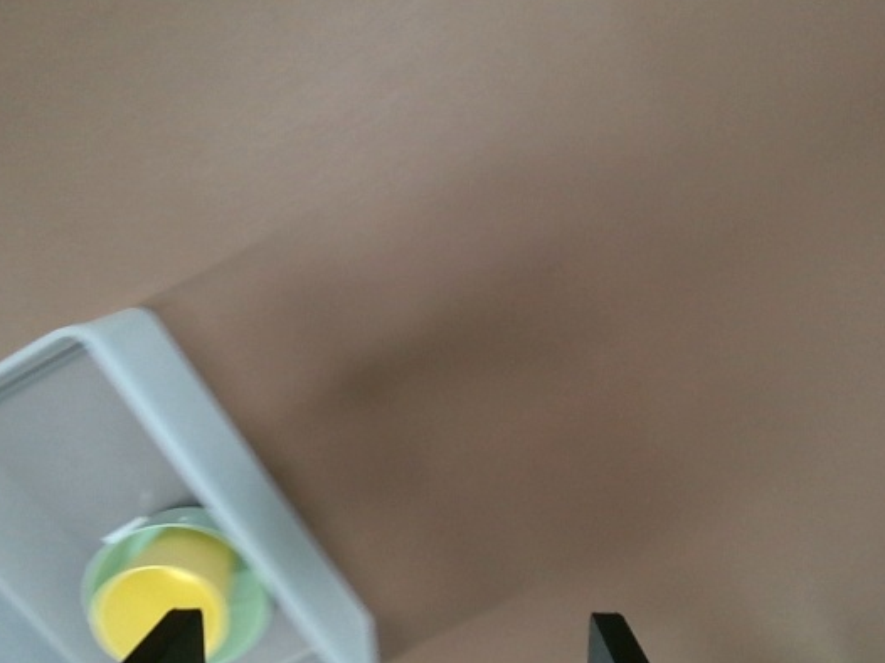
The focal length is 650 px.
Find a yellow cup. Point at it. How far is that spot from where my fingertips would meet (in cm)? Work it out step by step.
Where the fingertips would meet: at (400, 622), depth ≈ 16.4 cm
Yellow cup: at (184, 571), depth ≈ 39.7 cm
Forward = object depth - fingertip depth = 39.7 - 16.4 = 23.3 cm
Right of the fingertips ≈ -14.7 cm
Down from the fingertips ≈ 5.7 cm
Straight-line distance = √(forward² + right² + down²) = √(23.3² + (-14.7)² + 5.7²) = 28.1 cm
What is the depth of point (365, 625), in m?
0.515
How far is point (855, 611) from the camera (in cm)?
56.8
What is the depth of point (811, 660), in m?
0.585
